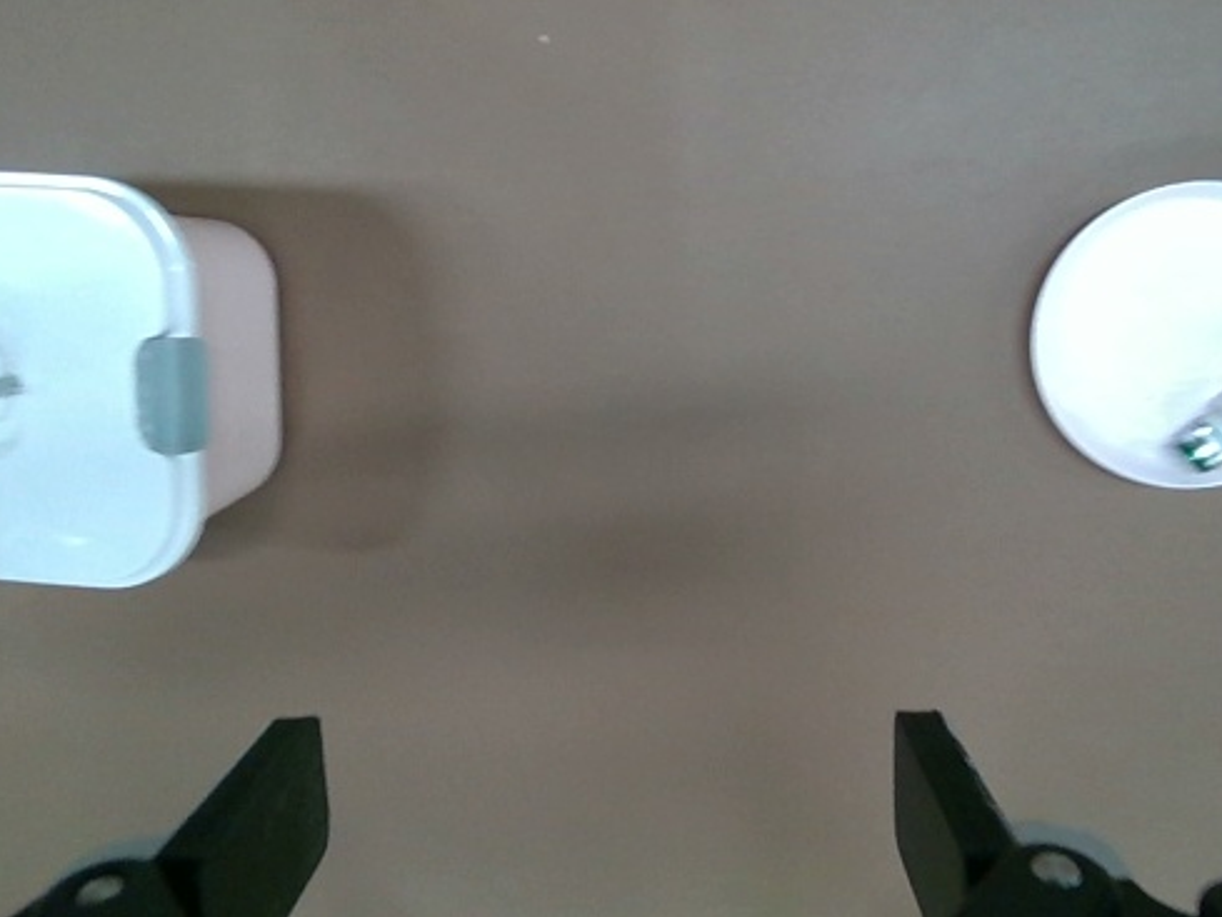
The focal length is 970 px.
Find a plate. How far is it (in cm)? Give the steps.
Pixel: (1203, 283)
Edge pixels: (1199, 181), (1199, 485)
Size in the image = 485 - 181 = 304 px
Actual size: about 18.3 cm
Depth = focal length * actual size / size in the image = 970 * 18.3 / 304 = 58.4 cm
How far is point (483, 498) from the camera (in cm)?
68.0
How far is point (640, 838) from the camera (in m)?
0.701
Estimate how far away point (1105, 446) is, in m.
0.597
